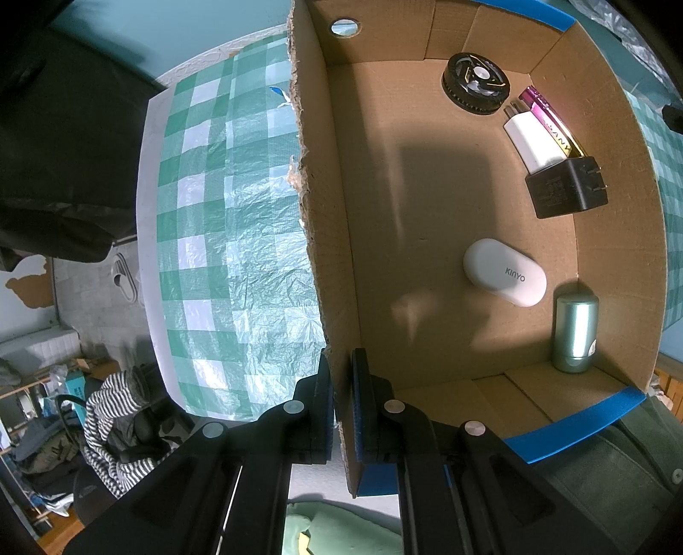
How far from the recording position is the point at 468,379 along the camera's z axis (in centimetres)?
19.6

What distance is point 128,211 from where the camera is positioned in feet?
1.736

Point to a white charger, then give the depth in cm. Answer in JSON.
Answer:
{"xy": [532, 142], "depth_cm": 14.5}

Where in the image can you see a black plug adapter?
[565,188]

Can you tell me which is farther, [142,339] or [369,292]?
[142,339]

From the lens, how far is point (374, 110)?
181 mm

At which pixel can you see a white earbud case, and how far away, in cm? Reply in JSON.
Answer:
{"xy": [504, 278], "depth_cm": 16.1}

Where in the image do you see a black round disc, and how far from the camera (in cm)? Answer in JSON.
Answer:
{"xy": [476, 87], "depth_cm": 14.2}

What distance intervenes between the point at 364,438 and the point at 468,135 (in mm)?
227

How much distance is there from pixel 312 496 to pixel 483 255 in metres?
0.680

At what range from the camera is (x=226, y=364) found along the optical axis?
225 mm

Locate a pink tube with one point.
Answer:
(550,124)

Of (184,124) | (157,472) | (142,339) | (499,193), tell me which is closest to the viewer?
(157,472)

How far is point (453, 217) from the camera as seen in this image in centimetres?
18.5

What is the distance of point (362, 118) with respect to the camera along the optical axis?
18.3 centimetres

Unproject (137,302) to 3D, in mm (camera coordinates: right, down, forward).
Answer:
(-1041, 80, 1046)

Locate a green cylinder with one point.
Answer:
(573, 331)

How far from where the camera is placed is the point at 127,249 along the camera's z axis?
1.021 metres

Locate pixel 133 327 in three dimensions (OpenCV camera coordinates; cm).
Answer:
(-111.3, 21.7, 107.5)

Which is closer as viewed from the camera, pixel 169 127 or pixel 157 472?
pixel 157 472

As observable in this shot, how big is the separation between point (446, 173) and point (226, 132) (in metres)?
0.200

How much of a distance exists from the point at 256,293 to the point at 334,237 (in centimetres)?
11.0

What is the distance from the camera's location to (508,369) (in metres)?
0.192
